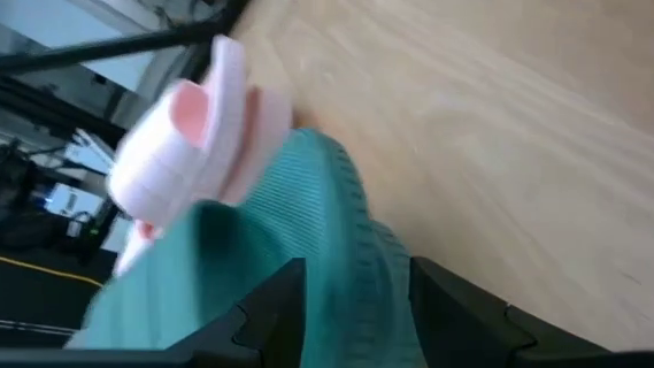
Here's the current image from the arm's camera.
[INFO] tool tip to the pink slide along axis: 132 millimeters
[INFO] the pink slide left or right of hand: Left
[INFO] Wrist image vertical direction from the gripper axis for the pink slide: Up
